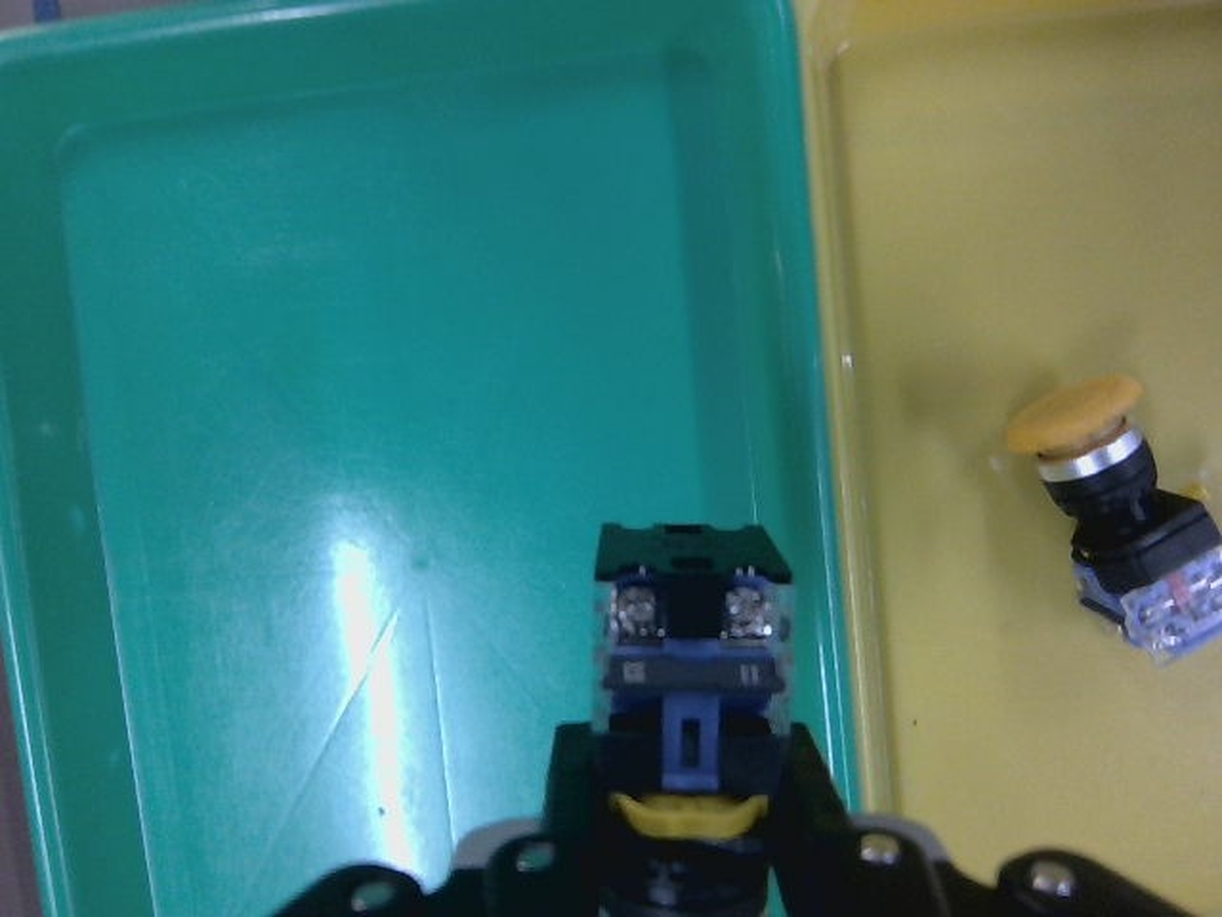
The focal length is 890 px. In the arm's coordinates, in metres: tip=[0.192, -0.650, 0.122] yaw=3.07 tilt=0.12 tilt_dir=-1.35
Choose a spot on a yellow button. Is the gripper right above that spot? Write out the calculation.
Yellow button: pixel (1075, 419)
Where the gripper would land: (680, 778)
Offset right in the picture ~ 0.114 m
Offset up in the picture ~ 0.066 m
Picture right, in the arm's axes = (cos(yaw), sin(yaw)) = (cos(3.07), sin(3.07)) = (-0.997, 0.072)
Picture up, in the arm's axes = (-sin(yaw), cos(yaw)) = (-0.072, -0.997)
Move = offset right * picture right + offset up * picture up = 0.114 * (-0.997, 0.072) + 0.066 * (-0.072, -0.997) = (-0.118, -0.058) m
New position = tip + move = (0.192, -0.650) + (-0.118, -0.058) = (0.074, -0.708) m
Distance to move = sqrt((-0.118)**2 + (-0.058)**2) = 0.131 m
Lined up (within 0.02 m)? 0.131 >= 0.02, so no
